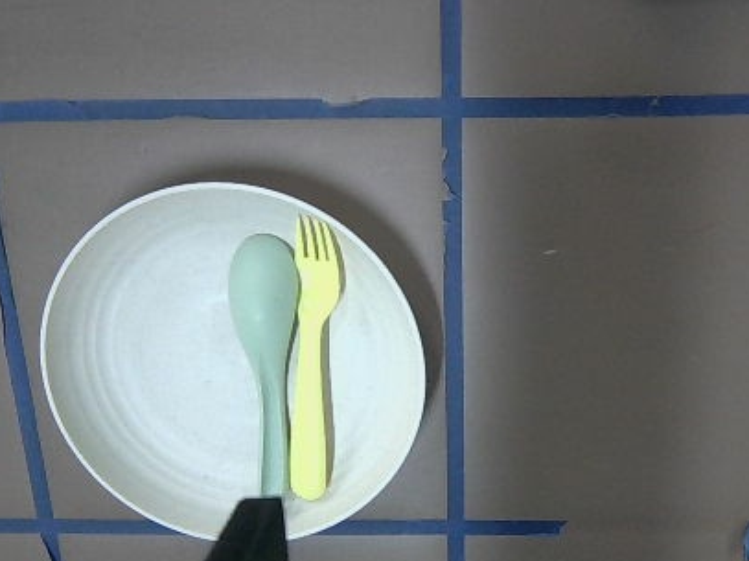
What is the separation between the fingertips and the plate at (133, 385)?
37 cm
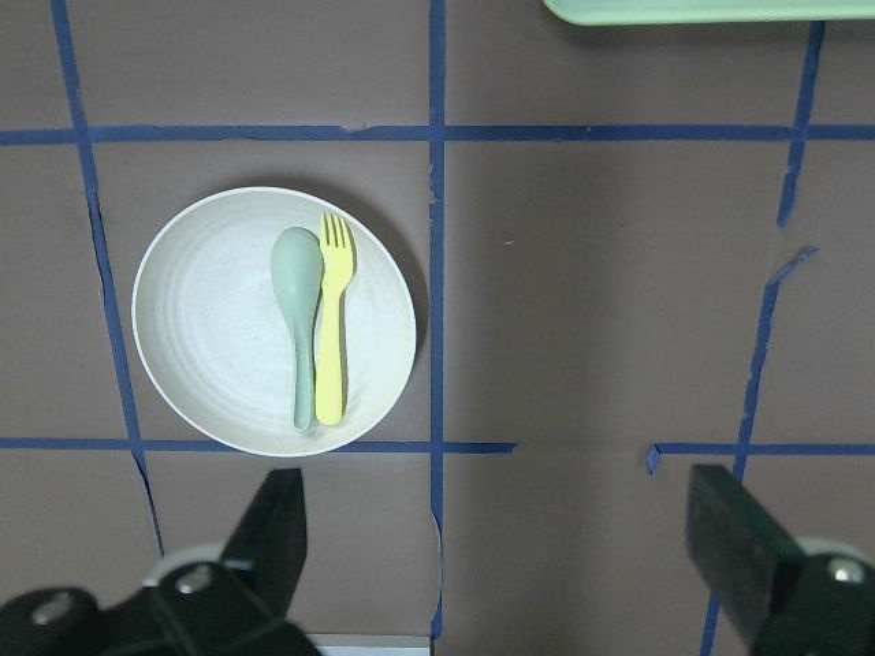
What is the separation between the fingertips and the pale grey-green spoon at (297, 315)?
32 cm
